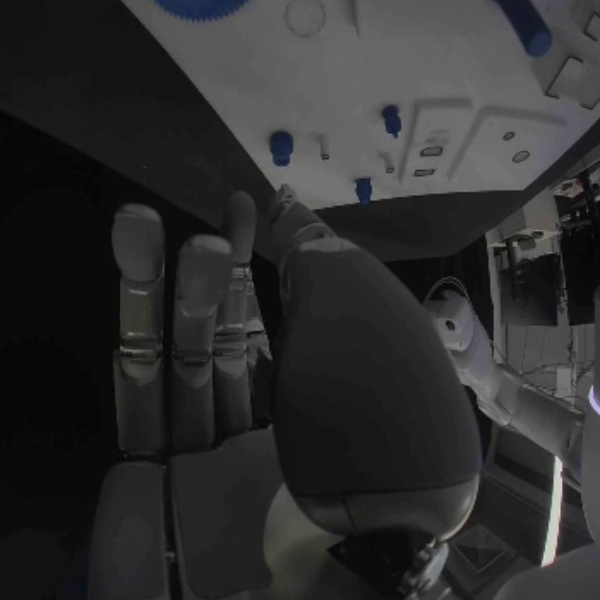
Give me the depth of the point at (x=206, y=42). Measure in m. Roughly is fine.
0.10 metres
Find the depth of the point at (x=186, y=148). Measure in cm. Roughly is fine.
19 centimetres
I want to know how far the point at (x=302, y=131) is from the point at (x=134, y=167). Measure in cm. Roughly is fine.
19 centimetres
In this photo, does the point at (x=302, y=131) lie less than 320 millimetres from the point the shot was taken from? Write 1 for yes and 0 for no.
1
